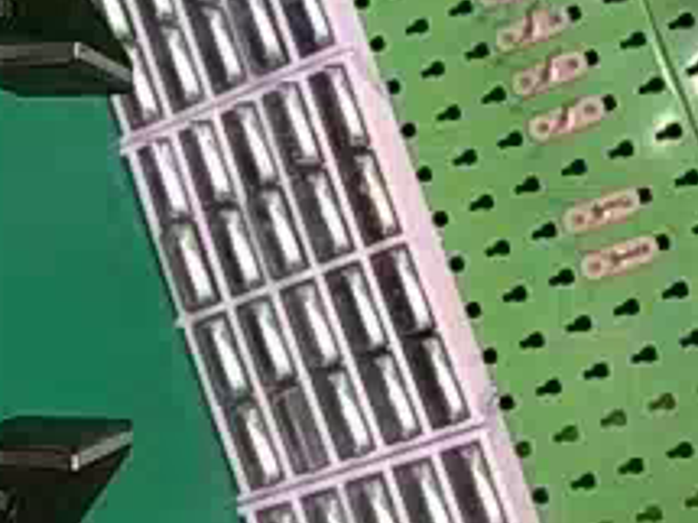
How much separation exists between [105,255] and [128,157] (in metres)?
0.109

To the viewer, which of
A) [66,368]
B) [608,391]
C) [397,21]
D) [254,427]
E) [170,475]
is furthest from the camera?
[397,21]

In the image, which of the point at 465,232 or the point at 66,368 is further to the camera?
the point at 465,232

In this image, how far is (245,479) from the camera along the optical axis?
1.987 feet

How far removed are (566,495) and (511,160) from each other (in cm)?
34.2

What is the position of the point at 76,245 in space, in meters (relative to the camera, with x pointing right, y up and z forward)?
(-0.200, 0.012, 0.549)

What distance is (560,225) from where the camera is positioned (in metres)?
0.688

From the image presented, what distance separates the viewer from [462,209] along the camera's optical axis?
717 mm

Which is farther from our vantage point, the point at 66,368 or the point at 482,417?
the point at 482,417

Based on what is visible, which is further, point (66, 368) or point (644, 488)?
point (644, 488)

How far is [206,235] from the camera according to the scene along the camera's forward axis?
2.031ft

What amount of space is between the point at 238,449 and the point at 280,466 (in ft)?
0.129

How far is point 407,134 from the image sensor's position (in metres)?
0.746

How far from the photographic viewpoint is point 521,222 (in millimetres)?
699

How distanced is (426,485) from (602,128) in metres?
0.385

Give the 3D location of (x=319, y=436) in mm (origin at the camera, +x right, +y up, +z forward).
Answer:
(-22, -146, 590)

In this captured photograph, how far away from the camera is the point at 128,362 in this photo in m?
0.552

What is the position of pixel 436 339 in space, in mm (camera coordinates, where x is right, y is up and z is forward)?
(72, -63, 565)

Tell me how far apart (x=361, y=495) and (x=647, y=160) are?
1.367 ft

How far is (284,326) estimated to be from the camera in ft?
1.968

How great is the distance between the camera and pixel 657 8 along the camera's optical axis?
66.5 cm

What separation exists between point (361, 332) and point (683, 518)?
0.375 meters

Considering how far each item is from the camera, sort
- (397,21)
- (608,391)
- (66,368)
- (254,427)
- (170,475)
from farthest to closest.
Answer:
(397,21) → (608,391) → (254,427) → (170,475) → (66,368)
